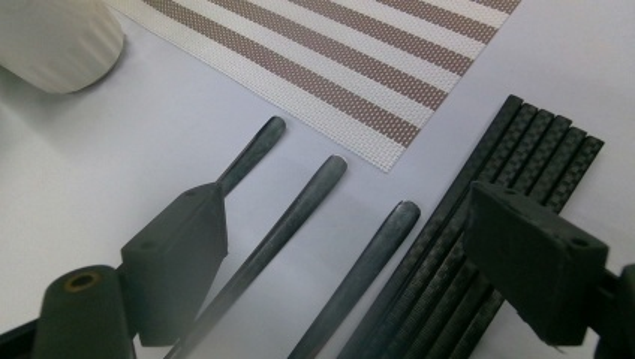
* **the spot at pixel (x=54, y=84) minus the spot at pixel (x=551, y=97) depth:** 38 mm.
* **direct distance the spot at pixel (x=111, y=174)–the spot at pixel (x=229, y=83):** 76 mm.
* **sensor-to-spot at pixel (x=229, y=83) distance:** 173 mm.
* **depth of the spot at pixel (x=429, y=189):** 133 mm.
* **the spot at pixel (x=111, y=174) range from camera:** 163 mm.
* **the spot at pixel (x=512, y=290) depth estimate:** 74 mm.
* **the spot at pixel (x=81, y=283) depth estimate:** 61 mm.
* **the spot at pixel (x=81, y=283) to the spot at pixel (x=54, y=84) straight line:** 168 mm.
